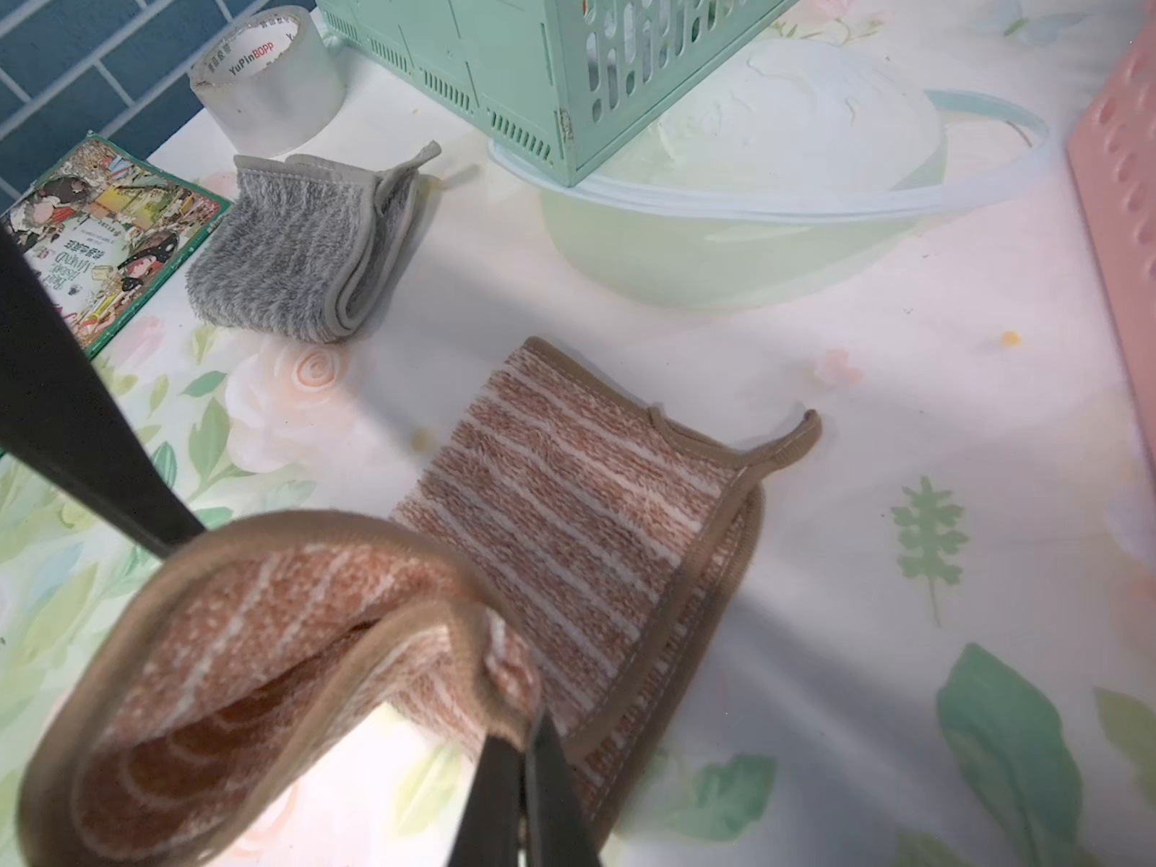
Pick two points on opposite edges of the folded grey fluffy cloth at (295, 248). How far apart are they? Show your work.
Physical size ≈ 13.2 cm
Opposite edges: (197, 255), (422, 240)
Apparent size = sqrt((422 - 197)^2 + (255 - 240)^2) = 225 px
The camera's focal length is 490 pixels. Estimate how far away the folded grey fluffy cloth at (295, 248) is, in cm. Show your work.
Depth = focal length * physical size / apparent size = 490 * 13.2 / 225 = 28.7 cm
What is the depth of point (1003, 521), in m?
0.162
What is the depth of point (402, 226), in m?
0.282
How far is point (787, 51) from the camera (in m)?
0.278
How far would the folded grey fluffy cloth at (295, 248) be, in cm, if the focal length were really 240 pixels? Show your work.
Depth = focal length * physical size / apparent size = 240 * 13.2 / 225 = 14.1 cm
